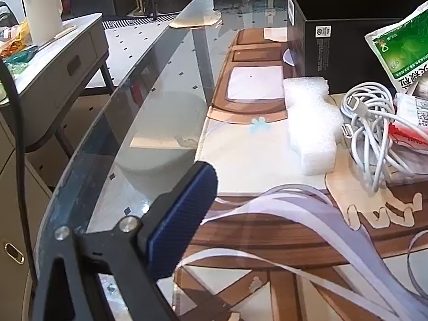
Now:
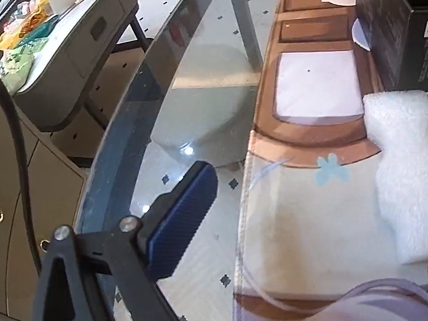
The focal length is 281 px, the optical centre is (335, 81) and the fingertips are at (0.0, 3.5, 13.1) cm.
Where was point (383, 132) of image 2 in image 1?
[292, 96]
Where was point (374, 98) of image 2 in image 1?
[289, 80]
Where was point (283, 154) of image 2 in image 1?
[229, 117]
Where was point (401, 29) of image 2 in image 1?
[303, 36]
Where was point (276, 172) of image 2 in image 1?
[224, 127]
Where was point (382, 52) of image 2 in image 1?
[298, 59]
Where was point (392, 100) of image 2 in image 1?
[300, 81]
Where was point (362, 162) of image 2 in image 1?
[281, 121]
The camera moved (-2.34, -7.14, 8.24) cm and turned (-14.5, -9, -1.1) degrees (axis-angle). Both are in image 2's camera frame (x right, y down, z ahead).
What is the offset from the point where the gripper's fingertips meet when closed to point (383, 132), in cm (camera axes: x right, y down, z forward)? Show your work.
In image 1: (292, 96)
Lens distortion: small
Without the rotation = (292, 96) rotated by (14.5, 9, 1.1) degrees = (337, 24)
Parallax in y = 24 - 132 = -108 px
Pixels from centre = 24 - 81 = -57 px
Depth = (focal length * move down - pixels from centre * move ahead) / parallax = (281 * (-7.14) - (-57) * 8.24) / (-108) = (-2006.34 - (-469.68)) / (-108) = -1536.66 / (-108) = 14.2 cm
Right of the camera = (x - centre x) * depth / focal length = (383 - 335) * 14.2 / 281 = 2.4 cm
Down from the camera = (y - centre y) * depth / focal length = (132 - 81) * 14.2 / 281 = 2.6 cm
Offset = (right, down, depth) - fingertips = (2.4, 2.6, 14.2) - (0.0, 3.5, 13.1) = (2.4, -0.9, 1.1) cm
Is that point where the fingertips would close? maybe
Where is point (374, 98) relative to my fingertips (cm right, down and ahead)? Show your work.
In image 1: (289, 80)
Lens distortion: small
Without the rotation = (289, 80) rotated by (14.5, 9, 1.1) degrees = (334, 7)
Parallax in y = 7 - 98 = -91 px
Pixels from centre = 7 - 81 = -74 px
Depth = (focal length * move down - pixels from centre * move ahead) / parallax = (281 * (-7.14) - (-74) * 8.24) / (-91) = (-2006.34 - (-609.76)) / (-91) = -1396.58 / (-91) = 15.3 cm
Right of the camera = (x - centre x) * depth / focal length = (374 - 335) * 15.3 / 281 = 2.1 cm
Down from the camera = (y - centre y) * depth / focal length = (98 - 81) * 15.3 / 281 = 0.9 cm
Offset = (right, down, depth) - fingertips = (2.1, 0.9, 15.3) - (0.0, 3.5, 13.1) = (2.1, -2.6, 2.2) cm
Is that point where the fingertips would close? no
